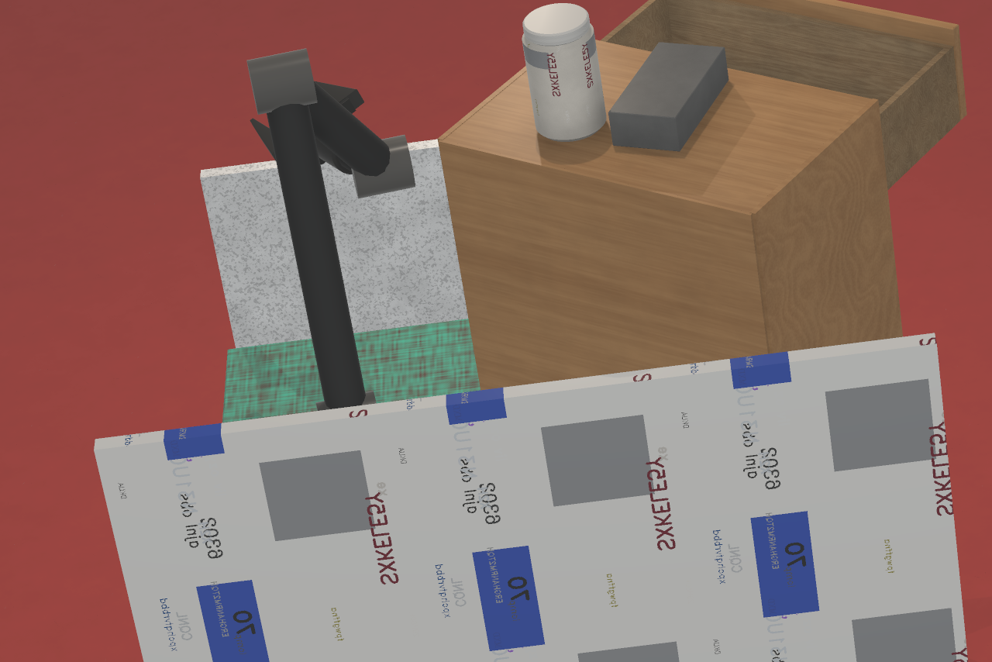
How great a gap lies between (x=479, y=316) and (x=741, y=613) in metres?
0.554

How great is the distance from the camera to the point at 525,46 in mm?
4411

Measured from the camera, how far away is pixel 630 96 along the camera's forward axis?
14.539 ft

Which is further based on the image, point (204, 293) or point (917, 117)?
point (204, 293)

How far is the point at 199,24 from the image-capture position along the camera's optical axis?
24.631 feet

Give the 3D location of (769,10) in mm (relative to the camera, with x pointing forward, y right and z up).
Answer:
(4706, 317, 371)

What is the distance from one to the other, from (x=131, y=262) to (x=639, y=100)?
8.281ft

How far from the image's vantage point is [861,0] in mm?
7229

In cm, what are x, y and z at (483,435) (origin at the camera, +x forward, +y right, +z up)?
(411.6, -1.2, -10.5)

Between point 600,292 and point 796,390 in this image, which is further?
point 600,292

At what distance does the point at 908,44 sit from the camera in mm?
4603

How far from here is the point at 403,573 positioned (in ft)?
13.803

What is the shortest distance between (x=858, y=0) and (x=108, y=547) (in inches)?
74.30

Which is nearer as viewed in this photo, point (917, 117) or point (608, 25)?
point (917, 117)

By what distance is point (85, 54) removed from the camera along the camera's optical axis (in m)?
7.471

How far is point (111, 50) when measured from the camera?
7469 mm

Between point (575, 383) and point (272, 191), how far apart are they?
3.954ft
